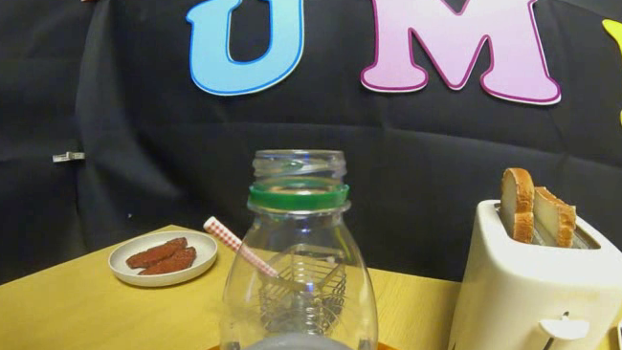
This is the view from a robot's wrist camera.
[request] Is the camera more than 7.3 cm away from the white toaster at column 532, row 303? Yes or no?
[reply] yes
